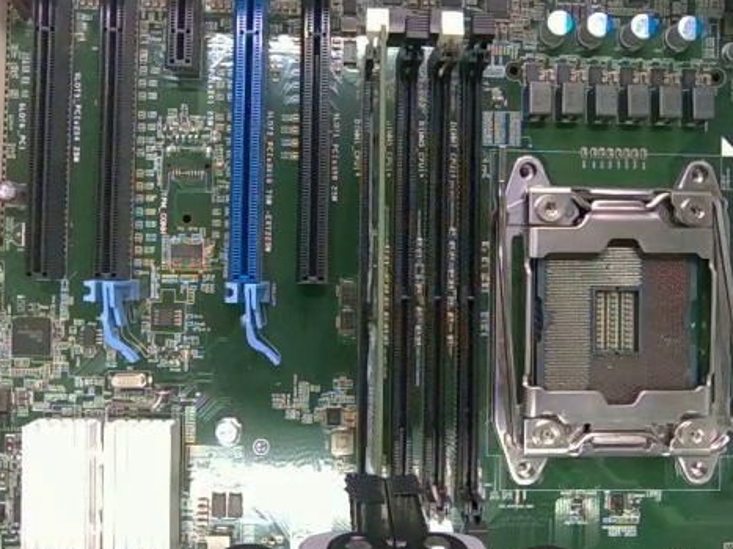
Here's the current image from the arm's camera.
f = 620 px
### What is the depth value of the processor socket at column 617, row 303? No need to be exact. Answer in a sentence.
The depth is 199 millimeters.

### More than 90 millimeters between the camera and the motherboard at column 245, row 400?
yes

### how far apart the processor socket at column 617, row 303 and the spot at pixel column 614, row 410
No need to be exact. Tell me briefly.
About 34 millimeters apart.

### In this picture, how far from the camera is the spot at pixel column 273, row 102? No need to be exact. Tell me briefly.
197 millimeters or so.

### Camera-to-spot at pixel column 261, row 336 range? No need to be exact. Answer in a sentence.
The depth is 196 millimeters.

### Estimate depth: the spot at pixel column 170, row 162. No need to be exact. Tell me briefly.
195 millimeters or so.

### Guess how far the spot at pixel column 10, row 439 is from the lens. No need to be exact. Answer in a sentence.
That's 192 millimeters.

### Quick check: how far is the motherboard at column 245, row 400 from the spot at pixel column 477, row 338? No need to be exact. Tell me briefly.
Roughly 76 millimeters in a straight line.

